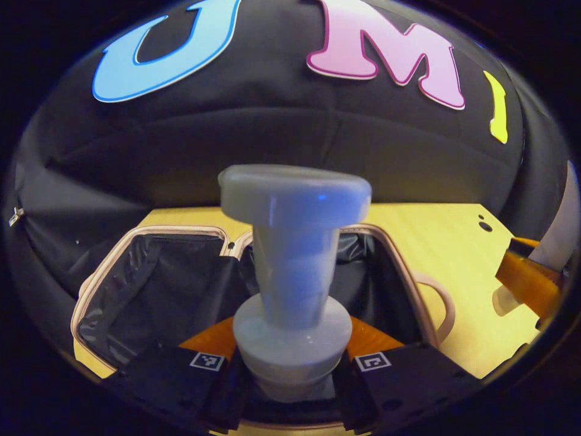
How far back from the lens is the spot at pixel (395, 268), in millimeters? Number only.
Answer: 206
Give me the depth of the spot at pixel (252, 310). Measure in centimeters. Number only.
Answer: 8.5
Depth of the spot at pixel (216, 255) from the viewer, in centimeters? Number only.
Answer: 27.3
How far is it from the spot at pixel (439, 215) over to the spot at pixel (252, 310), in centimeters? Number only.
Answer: 55.3
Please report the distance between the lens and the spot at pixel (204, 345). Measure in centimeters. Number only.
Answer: 7.3
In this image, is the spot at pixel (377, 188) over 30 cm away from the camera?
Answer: yes
